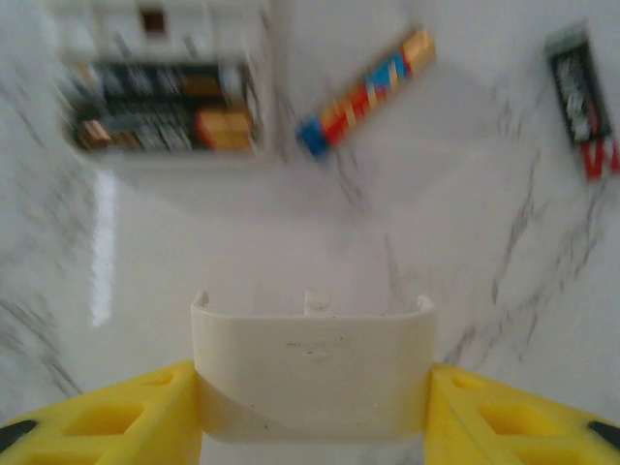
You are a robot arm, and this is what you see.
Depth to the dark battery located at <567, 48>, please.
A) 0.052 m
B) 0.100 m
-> B
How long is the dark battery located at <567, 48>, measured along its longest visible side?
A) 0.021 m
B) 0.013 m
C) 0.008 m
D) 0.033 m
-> D
